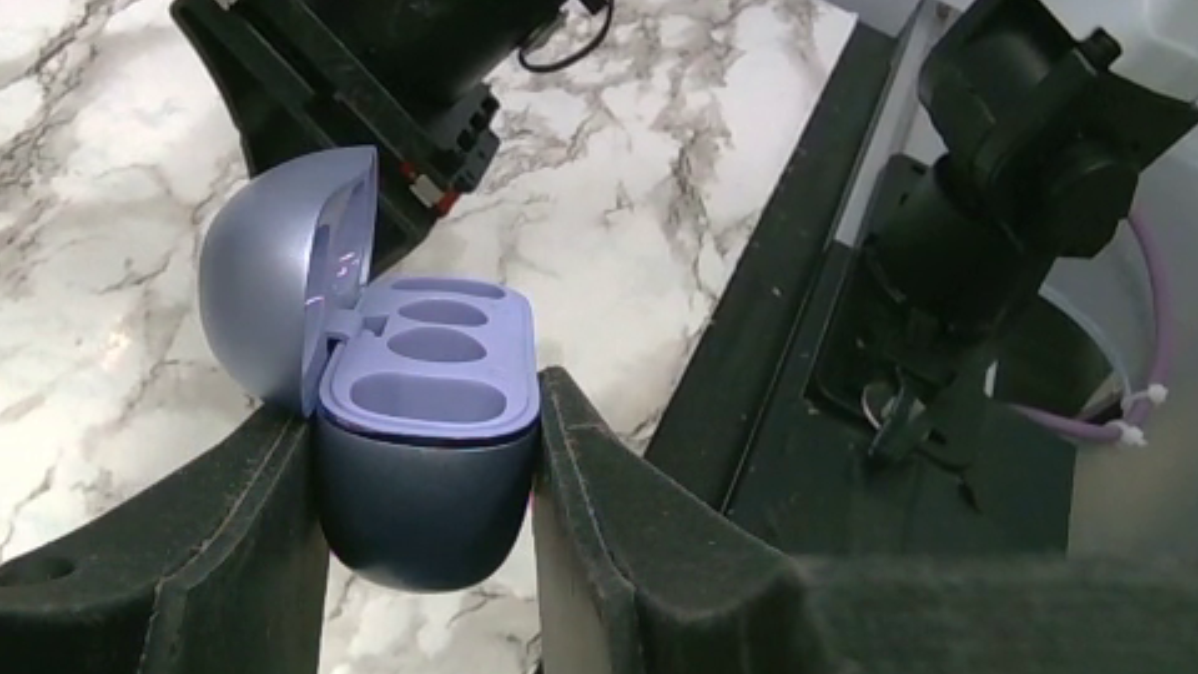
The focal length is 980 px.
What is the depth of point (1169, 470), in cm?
42.3
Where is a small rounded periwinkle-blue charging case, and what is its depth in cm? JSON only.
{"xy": [410, 368], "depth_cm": 12.0}
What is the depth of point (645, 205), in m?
0.46
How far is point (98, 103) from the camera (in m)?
0.42
